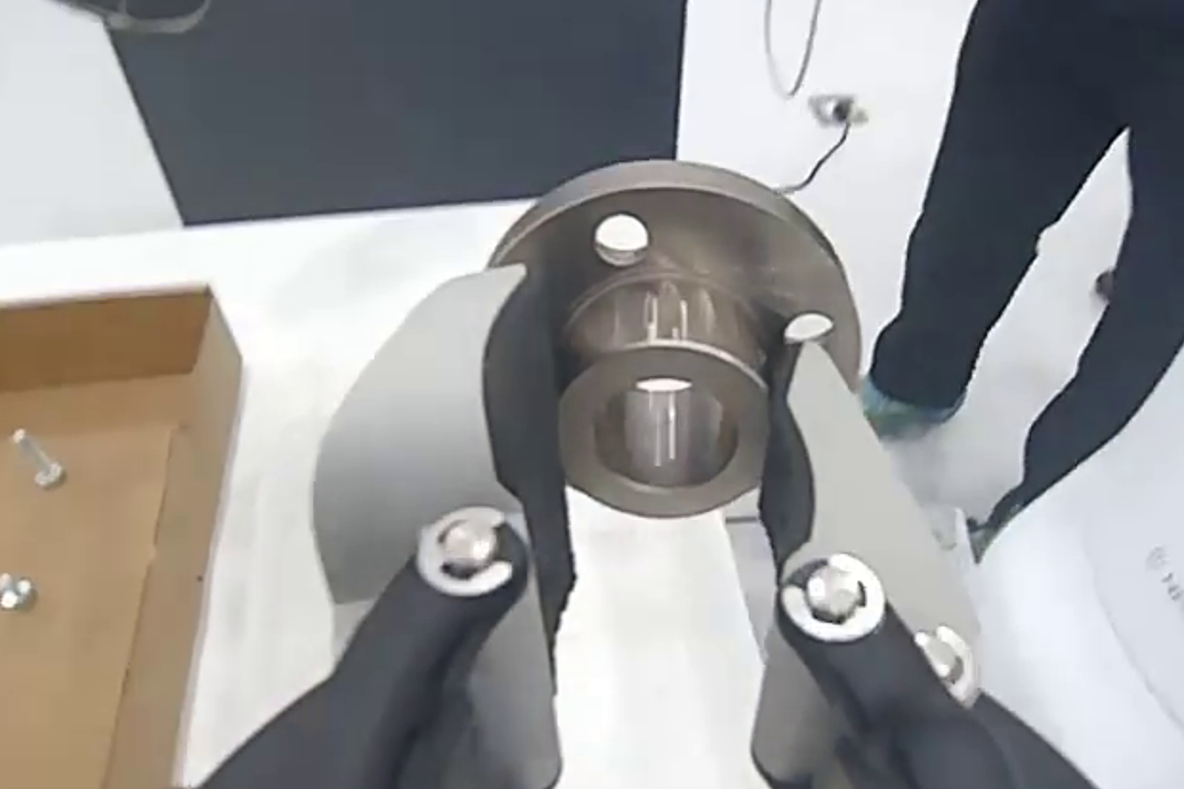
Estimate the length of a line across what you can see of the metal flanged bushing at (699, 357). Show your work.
Actual size ≈ 4.9 cm
Endpoints: (634, 164), (745, 492)
Size in pixels = √((745 - 634)² + (492 - 164)²) = 346 px
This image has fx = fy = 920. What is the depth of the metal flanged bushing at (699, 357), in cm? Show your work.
Depth = focal length × actual size / size in pixels = 920 × 4.9 / 346 = 13.0 cm
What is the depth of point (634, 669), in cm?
45.2
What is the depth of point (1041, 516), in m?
0.407
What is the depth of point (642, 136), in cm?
137.5
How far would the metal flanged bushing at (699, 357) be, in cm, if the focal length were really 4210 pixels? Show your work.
Depth = focal length × actual size / size in pixels = 4210 × 4.9 / 346 = 59.6 cm
